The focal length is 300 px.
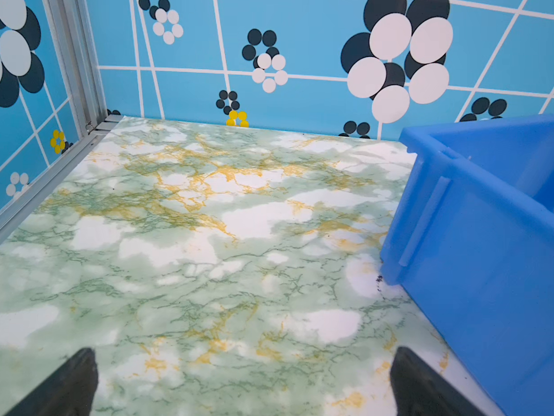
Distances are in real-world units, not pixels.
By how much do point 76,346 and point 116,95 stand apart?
0.37m

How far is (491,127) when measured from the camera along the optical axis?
0.24 meters

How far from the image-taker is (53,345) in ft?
0.60

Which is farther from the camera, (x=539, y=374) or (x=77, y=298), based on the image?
(x=77, y=298)

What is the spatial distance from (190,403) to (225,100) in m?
0.39

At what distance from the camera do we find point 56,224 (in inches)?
10.04

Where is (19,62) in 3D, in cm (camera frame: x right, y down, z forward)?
(-29.3, -15.5, 30.0)

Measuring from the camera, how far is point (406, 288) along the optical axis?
0.833ft

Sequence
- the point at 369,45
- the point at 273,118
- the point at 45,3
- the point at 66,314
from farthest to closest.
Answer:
the point at 273,118 → the point at 369,45 → the point at 45,3 → the point at 66,314

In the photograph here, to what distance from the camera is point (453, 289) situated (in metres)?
0.21

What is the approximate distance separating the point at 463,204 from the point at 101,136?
39.9 centimetres

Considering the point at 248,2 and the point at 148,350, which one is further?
the point at 248,2

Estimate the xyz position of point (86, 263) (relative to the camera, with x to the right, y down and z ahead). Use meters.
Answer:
(-0.156, 0.042, 0.230)

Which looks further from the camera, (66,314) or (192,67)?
(192,67)

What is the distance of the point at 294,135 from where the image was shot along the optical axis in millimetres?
447

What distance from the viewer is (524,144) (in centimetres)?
26.8

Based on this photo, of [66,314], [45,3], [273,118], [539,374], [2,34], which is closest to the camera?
[539,374]

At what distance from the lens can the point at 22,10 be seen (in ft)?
0.97

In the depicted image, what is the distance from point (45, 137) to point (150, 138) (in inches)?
5.28

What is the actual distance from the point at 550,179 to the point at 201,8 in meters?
0.41

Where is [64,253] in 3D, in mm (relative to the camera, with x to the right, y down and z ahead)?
(-179, 35, 234)

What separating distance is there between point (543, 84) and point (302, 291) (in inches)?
19.47

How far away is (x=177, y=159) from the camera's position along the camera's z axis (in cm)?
36.0
